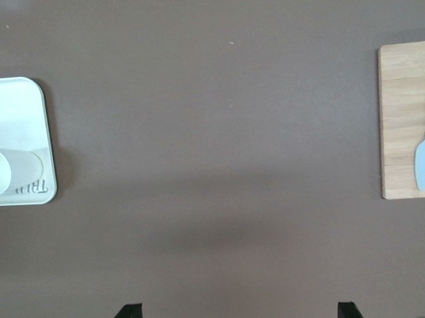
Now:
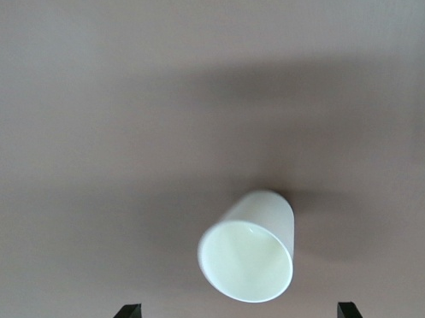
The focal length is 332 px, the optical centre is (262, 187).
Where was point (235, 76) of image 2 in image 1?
[281, 160]
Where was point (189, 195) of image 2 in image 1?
[249, 227]
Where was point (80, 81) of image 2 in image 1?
[191, 162]
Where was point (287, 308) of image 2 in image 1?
[308, 299]
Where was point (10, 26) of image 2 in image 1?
[154, 134]
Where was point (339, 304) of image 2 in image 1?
on the gripper
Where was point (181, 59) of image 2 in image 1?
[253, 151]
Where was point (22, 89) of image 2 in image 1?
[151, 167]
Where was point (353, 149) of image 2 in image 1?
[343, 195]
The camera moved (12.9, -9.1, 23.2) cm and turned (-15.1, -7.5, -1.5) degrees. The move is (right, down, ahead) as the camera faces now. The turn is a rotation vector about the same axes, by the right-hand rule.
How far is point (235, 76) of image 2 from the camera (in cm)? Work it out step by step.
In image 1: (281, 160)
Lens distortion: small
Corrected for the turn = (281, 160) rotated by (15.1, 7.5, 1.5) degrees = (330, 68)
Disparity in x = 330 − 235 = 95 px
Pixels from centre = 330 − 262 = 68 px
Depth = (focal length × move right − pixels from centre × move ahead) / disparity = (332 × 12.9 − 68 × 23.2) / 95 = (4282.8 − 1577.6) / 95 = 2705.2 / 95 = 28.5 cm
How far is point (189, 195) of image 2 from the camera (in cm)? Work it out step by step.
In image 1: (249, 227)
Lens distortion: small
Corrected for the turn = (249, 227) rotated by (15.1, 7.5, 1.5) degrees = (293, 139)
Disparity in x = 293 − 189 = 104 px
Pixels from centre = 293 − 262 = 31 px
Depth = (focal length × move right − pixels from centre × move ahead) / disparity = (332 × 12.9 − 31 × 23.2) / 104 = (4282.8 − 719.2) / 104 = 3563.6 / 104 = 34.3 cm
